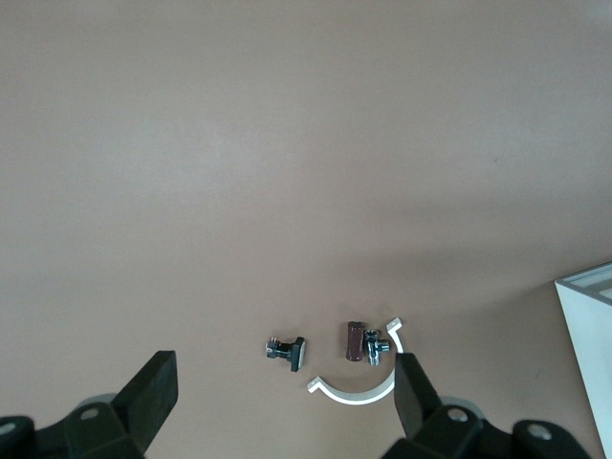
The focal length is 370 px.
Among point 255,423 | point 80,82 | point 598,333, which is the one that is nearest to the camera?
point 598,333

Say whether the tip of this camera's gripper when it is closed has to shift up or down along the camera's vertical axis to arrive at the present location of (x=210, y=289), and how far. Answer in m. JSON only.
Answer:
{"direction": "down", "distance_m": 0.034}

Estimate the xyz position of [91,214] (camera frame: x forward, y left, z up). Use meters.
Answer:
(0.627, 0.371, 0.032)

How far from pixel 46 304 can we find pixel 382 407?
627 mm

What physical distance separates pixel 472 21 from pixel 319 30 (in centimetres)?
23.7

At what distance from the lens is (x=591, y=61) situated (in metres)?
0.57

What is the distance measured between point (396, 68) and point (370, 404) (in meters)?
0.57

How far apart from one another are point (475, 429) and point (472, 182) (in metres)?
0.57

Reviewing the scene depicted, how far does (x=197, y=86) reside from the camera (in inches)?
23.37

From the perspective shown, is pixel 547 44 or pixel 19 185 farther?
pixel 19 185

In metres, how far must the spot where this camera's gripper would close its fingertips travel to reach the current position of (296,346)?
0.48

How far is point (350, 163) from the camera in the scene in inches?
23.82

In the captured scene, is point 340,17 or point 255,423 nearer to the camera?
point 340,17

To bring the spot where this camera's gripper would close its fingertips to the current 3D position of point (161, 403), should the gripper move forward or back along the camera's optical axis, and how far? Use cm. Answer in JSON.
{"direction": "back", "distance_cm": 2.8}

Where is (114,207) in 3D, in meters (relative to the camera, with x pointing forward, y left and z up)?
(0.625, 0.330, 0.043)

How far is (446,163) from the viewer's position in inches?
23.67

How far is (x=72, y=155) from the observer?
61.4cm

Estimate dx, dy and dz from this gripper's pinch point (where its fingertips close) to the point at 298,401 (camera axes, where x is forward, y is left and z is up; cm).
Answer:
(50.0, 0.8, -23.9)

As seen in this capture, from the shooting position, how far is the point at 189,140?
1.987ft

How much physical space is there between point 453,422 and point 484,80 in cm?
61.1

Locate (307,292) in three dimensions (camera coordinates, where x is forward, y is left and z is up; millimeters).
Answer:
(637, 3, -100)

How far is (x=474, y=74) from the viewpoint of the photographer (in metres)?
0.58

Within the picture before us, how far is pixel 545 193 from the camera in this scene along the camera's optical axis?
604mm

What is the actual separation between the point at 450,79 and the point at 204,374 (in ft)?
2.13

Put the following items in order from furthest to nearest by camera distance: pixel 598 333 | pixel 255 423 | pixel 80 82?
1. pixel 255 423
2. pixel 80 82
3. pixel 598 333

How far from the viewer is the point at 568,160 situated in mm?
595

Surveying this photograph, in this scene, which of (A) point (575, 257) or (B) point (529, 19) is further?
(A) point (575, 257)
